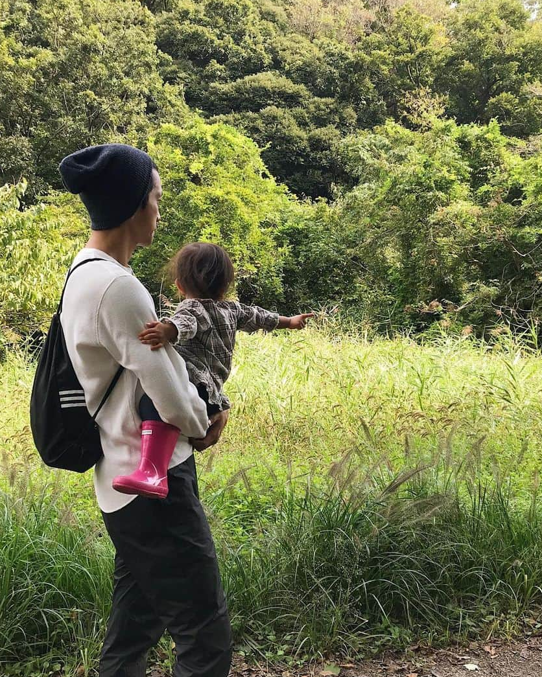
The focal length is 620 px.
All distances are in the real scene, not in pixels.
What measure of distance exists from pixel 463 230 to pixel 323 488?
849cm

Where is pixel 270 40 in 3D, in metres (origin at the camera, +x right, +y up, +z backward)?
(0.00, 12.13, -25.94)

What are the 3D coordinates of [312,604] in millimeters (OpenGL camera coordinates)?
(168, -1088, -2503)

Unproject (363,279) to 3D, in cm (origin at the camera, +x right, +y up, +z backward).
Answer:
(217, 138, -1468)

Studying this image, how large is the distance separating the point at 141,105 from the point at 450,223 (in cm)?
1217

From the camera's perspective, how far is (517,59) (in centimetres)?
2230

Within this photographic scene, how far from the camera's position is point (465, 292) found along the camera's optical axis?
34.8 ft

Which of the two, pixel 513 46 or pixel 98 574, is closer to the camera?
pixel 98 574

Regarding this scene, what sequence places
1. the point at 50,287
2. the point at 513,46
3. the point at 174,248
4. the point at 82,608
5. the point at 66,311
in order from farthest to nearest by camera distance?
the point at 513,46 > the point at 174,248 > the point at 50,287 > the point at 82,608 > the point at 66,311

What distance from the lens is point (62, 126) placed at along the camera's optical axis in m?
17.9

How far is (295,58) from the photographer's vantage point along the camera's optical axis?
25.1 metres

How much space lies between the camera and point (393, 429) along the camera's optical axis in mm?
4317

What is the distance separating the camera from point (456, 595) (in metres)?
2.66

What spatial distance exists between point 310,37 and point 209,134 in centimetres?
1608

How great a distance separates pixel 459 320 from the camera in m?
10.5

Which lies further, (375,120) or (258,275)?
(375,120)

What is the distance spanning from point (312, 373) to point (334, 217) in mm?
11533

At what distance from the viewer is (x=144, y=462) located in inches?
51.8

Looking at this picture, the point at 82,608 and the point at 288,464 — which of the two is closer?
the point at 82,608

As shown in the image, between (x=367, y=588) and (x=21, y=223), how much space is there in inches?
286

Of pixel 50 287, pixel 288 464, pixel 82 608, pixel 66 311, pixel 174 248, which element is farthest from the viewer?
pixel 174 248

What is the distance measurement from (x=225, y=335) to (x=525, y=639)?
1792 mm

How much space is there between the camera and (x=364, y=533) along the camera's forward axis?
2.70 m
